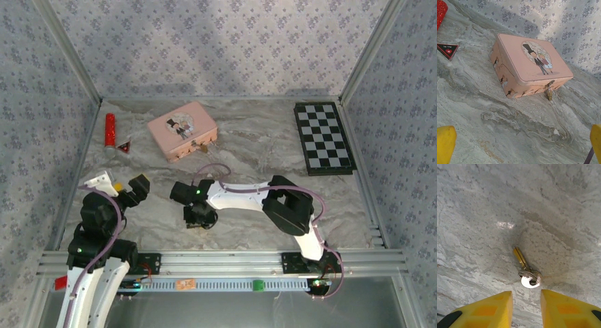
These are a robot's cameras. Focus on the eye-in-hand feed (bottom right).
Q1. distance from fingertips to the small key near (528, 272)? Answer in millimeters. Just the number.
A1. 17

